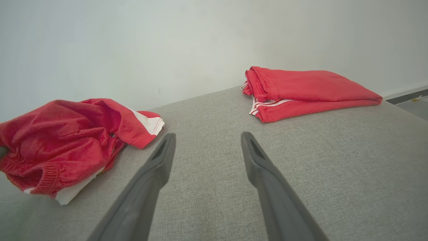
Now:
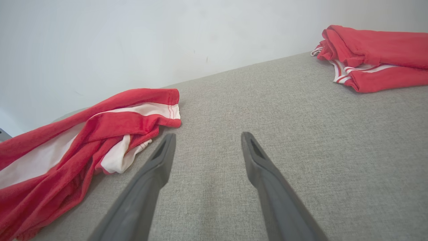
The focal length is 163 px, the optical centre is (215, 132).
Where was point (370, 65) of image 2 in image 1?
[273, 100]
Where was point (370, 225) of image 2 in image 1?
[255, 229]
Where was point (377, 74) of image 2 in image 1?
[276, 107]
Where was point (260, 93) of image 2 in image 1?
[194, 126]
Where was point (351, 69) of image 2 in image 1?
[260, 104]
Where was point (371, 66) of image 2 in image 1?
[274, 101]
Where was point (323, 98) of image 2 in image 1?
[239, 128]
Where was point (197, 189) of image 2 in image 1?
hidden
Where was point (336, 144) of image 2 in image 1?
[241, 167]
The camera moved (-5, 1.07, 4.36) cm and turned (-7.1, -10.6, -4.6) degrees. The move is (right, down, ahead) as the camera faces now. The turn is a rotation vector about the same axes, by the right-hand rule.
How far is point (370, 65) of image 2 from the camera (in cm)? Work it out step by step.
Match in image 1: (273, 100)
Lens distortion: too large to triangulate
Depth by eye ≈ 21.1 cm
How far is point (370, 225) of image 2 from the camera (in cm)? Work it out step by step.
Match in image 1: (255, 229)
Lens distortion: too large to triangulate
Depth by eye ≈ 10.7 cm
